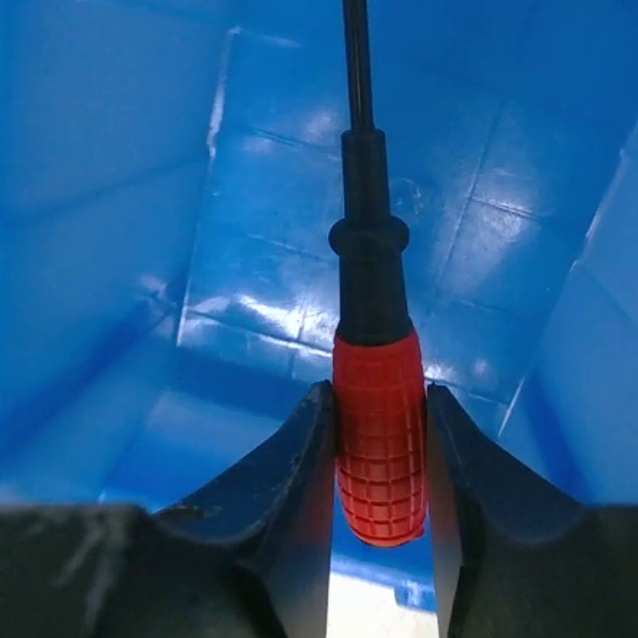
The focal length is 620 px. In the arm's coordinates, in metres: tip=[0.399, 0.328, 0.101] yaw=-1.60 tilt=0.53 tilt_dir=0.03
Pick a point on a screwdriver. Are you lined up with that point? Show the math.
Screwdriver: pixel (377, 356)
Where the gripper would land: (383, 393)
Offset right in the picture: about 0.000 m
Offset up in the picture: about 0.017 m
Picture right, in the arm's axes = (cos(yaw), sin(yaw)) = (cos(-1.60), sin(-1.60)) = (-0.029, -1.000)
Picture up, in the arm's axes = (-sin(yaw), cos(yaw)) = (1.000, -0.029)
Move = offset right * picture right + offset up * picture up = 0.000 * (-0.029, -1.000) + 0.017 * (1.000, -0.029) = (0.017, 0.000) m
Goal = tip + move = (0.399, 0.328) + (0.017, 0.000) = (0.416, 0.328) m
Length of the move = sqrt(0.017^2 + 0.000^2) = 0.017 m
Lined up (within 0.02 m)? 0.017 < 0.02, so yes
